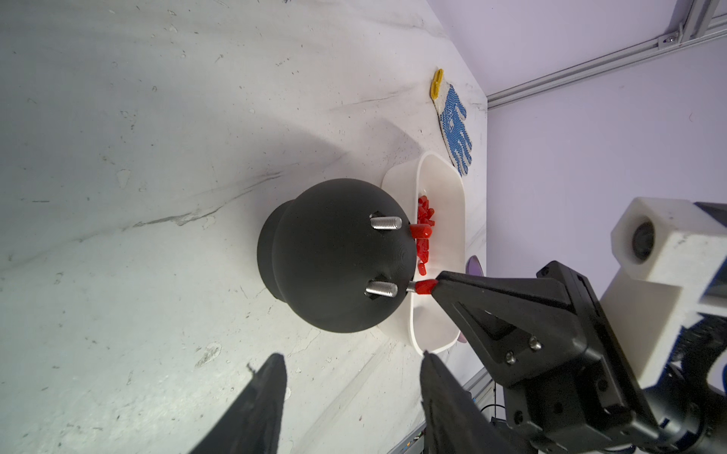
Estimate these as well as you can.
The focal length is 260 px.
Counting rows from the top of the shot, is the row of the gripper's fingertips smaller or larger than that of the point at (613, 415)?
smaller
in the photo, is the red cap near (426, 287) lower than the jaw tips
no
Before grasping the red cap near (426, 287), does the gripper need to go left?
no
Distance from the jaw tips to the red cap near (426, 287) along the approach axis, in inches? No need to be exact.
3 inches
